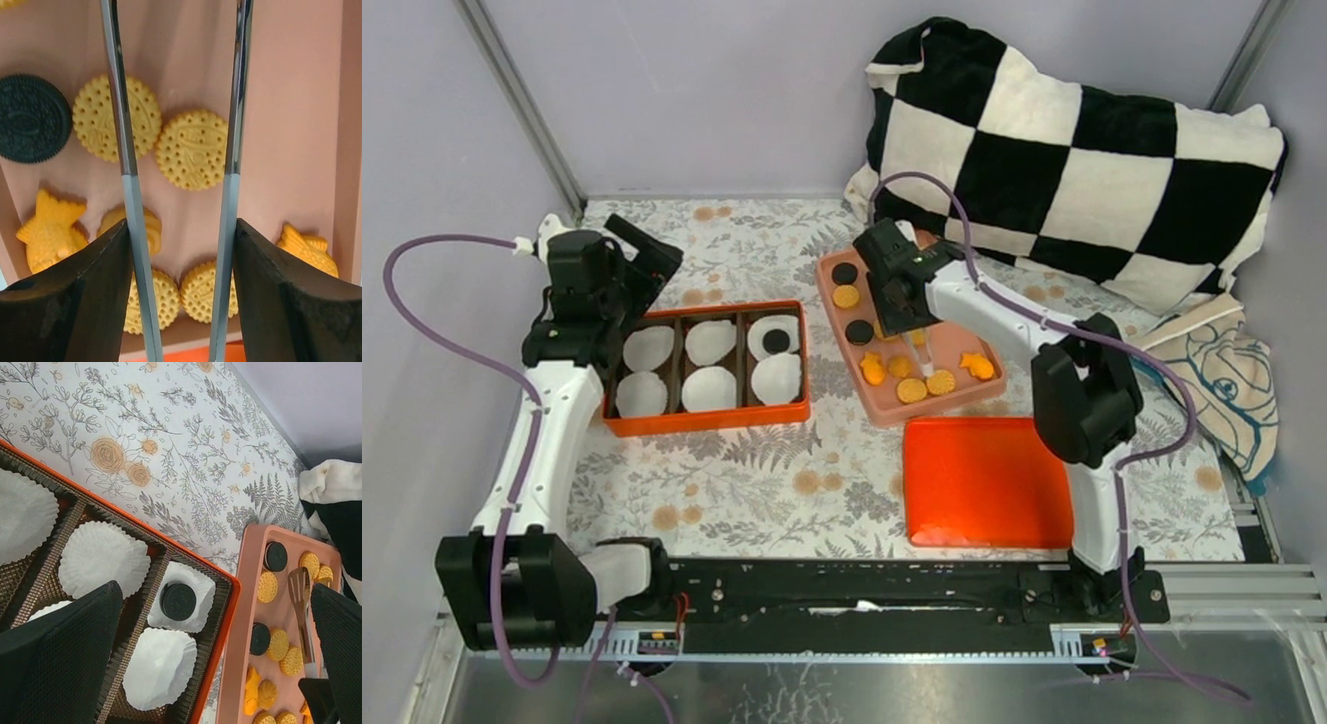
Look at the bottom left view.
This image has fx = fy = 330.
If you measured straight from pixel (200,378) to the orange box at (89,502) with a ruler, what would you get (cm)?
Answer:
That's roughly 26.3 centimetres.
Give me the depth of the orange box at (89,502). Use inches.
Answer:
It's roughly 12.4 inches from the lens.
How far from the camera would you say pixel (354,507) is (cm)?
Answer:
49.8 centimetres, roughly.
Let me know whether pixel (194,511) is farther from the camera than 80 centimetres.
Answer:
No.
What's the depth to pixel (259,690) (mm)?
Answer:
Its depth is about 458 millimetres.
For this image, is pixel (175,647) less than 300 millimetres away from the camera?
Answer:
No.
